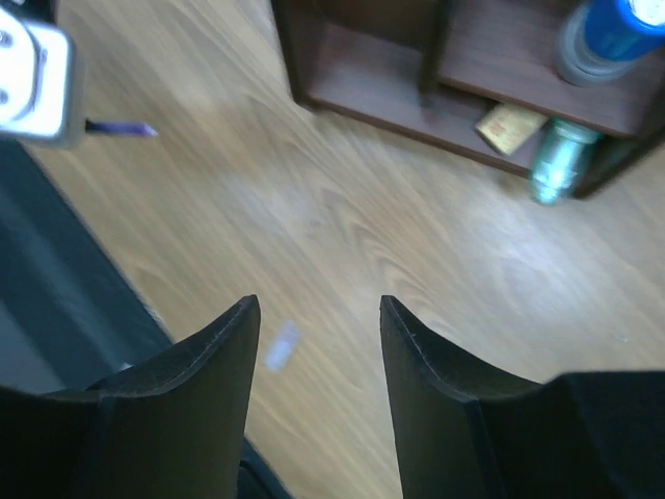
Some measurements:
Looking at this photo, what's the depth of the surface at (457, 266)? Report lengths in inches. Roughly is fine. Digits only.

11

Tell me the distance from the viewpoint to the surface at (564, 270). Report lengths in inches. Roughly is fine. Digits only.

11

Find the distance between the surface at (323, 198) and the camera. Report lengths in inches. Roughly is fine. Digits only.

12

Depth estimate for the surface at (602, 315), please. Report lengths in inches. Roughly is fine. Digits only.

11

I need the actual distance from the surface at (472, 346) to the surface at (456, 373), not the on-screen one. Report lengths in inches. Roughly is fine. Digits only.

9

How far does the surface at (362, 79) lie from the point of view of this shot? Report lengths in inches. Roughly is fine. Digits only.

10

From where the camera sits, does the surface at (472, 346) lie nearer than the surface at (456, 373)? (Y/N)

N.

